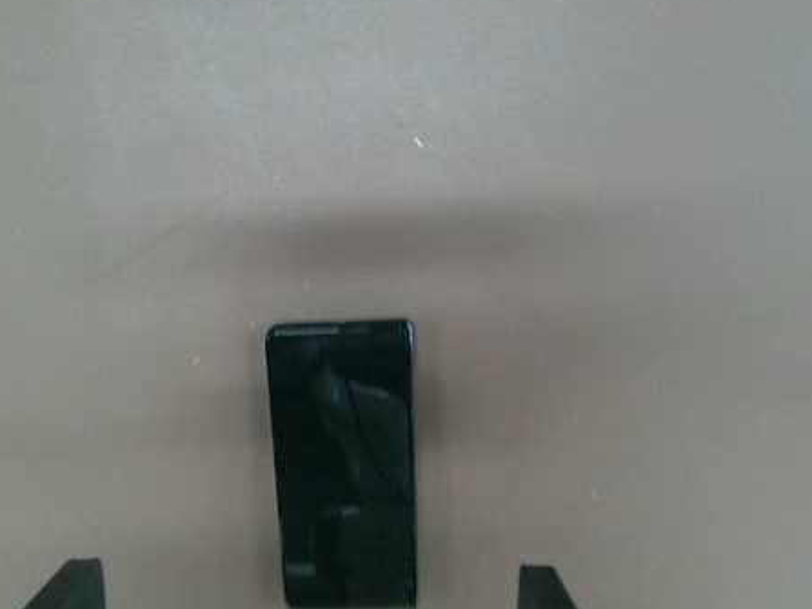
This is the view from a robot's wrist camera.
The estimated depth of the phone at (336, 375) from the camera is 13in.
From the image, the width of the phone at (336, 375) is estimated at 3in.
